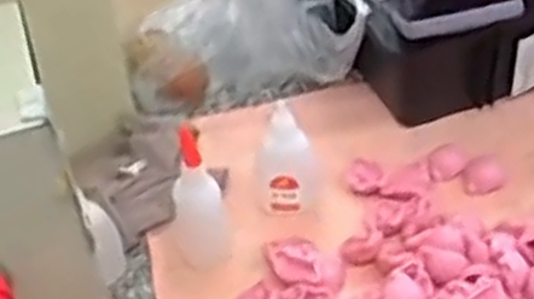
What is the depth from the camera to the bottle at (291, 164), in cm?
62.9
